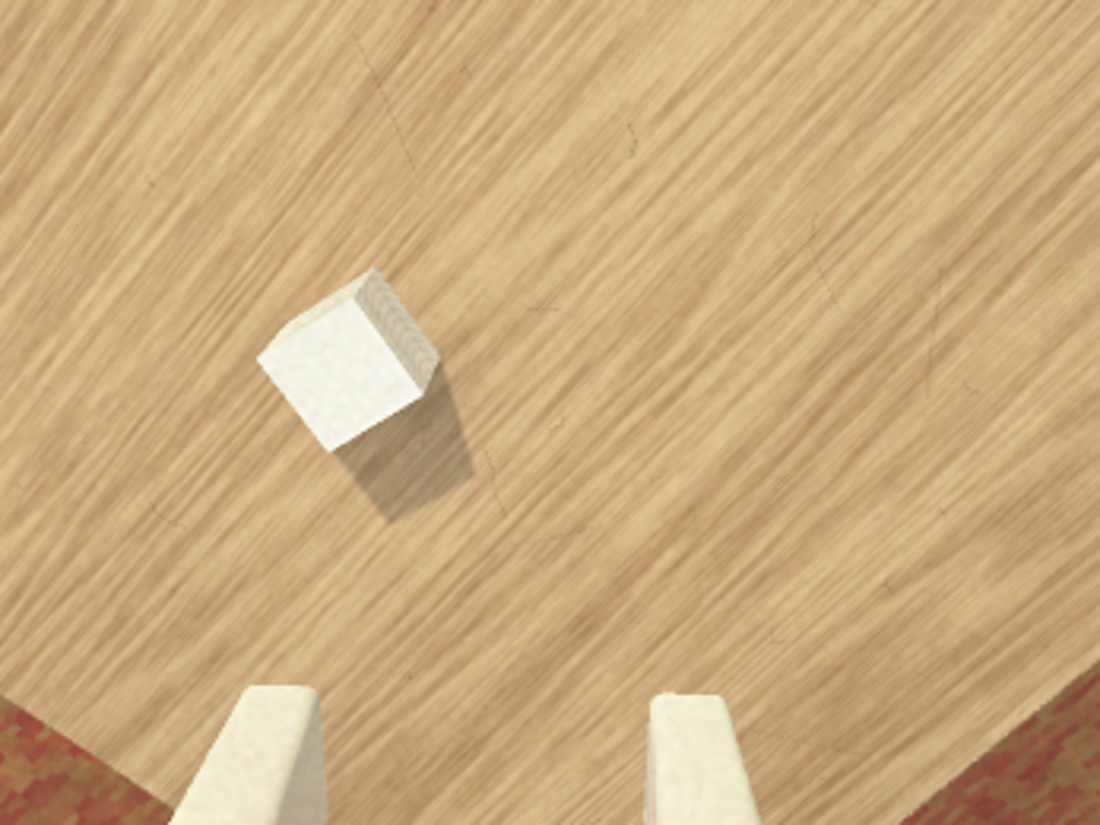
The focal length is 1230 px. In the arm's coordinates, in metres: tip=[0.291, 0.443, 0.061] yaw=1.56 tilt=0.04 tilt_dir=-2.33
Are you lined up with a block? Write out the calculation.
Block: pixel (350, 360)
Where the gripper would land: (548, 387)
Gap right in the picture ~ -0.037 m
Gap up in the picture ~ 0.014 m
Picture right, in the arm's axes = (cos(yaw), sin(yaw)) = (cos(1.56), sin(1.56)) = (0.011, 1.000)
Picture up, in the arm's axes = (-sin(yaw), cos(yaw)) = (-1.000, 0.011)
Move = gap right * picture right + gap up * picture up = -0.037 * (0.011, 1.000) + 0.014 * (-1.000, 0.011) = (-0.014, -0.037) m
New position = tip + move = (0.291, 0.443) + (-0.014, -0.037) = (0.277, 0.406) m
Length of the move = sqrt((-0.014)**2 + (-0.037)**2) = 0.040 m
Lined up (within 0.02 m)? 0.040 >= 0.02, so no
